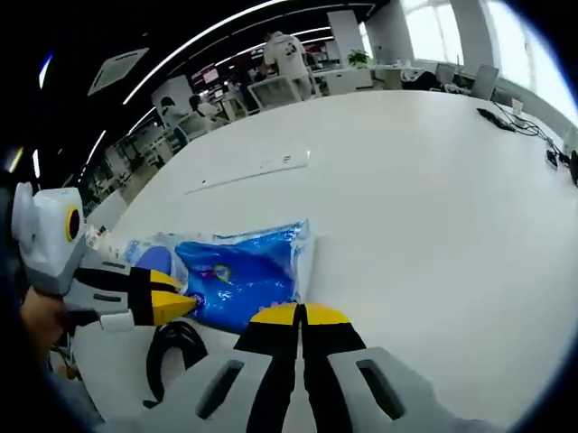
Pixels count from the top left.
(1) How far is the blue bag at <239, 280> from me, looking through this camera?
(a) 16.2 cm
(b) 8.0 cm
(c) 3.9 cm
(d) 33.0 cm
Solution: (a) 16.2 cm
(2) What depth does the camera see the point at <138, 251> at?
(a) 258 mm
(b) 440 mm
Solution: (a) 258 mm
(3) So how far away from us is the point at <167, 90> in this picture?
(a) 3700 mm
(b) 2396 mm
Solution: (a) 3700 mm
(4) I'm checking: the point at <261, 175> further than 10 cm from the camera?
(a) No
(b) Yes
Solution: (b) Yes
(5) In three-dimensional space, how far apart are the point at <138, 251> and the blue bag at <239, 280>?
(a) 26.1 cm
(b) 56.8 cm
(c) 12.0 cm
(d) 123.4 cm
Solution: (a) 26.1 cm
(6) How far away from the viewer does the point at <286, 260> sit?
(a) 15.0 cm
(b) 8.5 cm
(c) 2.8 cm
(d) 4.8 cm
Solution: (a) 15.0 cm
